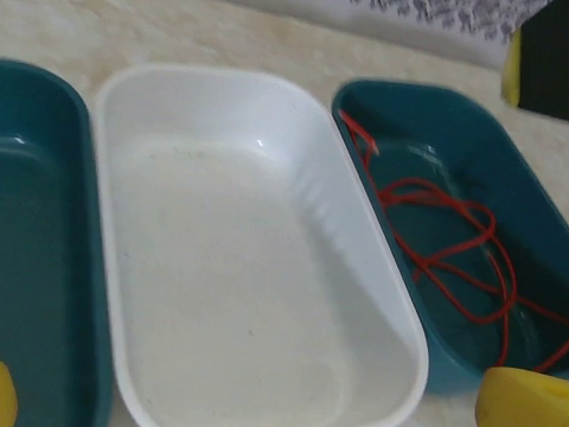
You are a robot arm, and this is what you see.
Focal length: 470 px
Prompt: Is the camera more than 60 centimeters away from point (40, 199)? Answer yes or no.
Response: No.

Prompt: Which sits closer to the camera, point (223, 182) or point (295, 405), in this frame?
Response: Pretty sure it's point (295, 405).

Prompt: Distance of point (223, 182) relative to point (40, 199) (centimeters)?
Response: They're about 12.8 centimeters apart.

